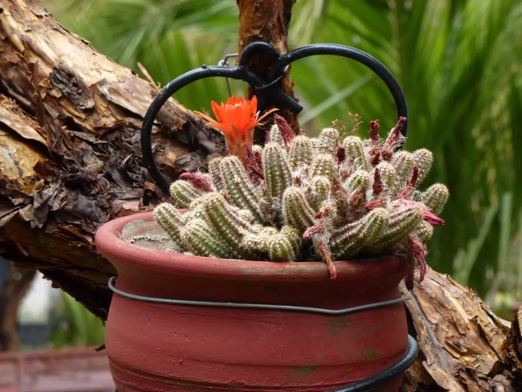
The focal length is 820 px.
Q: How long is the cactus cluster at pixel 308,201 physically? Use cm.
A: About 17.3 cm
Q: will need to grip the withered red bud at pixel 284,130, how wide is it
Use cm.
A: About 0.7 cm
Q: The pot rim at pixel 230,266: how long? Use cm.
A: About 16.7 cm
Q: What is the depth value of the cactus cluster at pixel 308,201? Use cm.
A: About 48.0 cm
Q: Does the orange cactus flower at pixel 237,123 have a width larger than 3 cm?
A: Yes
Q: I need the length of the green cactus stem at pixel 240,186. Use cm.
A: About 4.6 cm
